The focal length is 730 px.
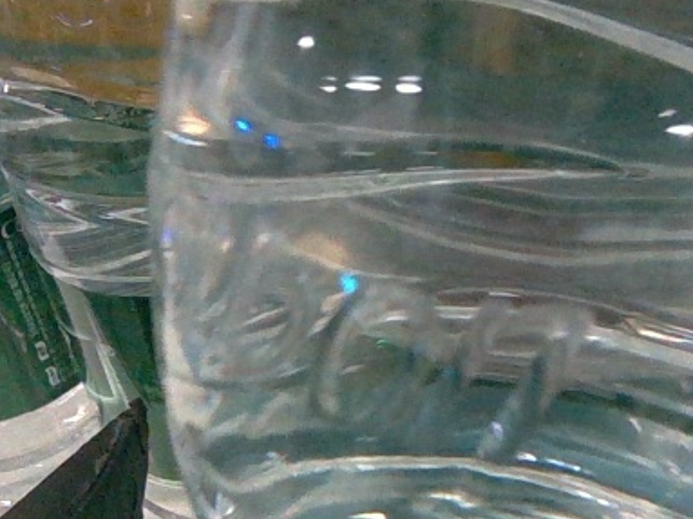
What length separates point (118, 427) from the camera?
0.10 metres

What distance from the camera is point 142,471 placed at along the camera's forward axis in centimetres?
10.1

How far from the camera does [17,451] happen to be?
187 millimetres

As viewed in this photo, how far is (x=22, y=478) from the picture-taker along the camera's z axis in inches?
7.74

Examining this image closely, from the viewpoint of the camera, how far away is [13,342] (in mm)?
163

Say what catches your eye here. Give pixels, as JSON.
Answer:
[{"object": "water bottle", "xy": [540, 268]}]

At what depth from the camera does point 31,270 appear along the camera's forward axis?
156 mm

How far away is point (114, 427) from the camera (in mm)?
97

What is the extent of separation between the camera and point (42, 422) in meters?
0.18
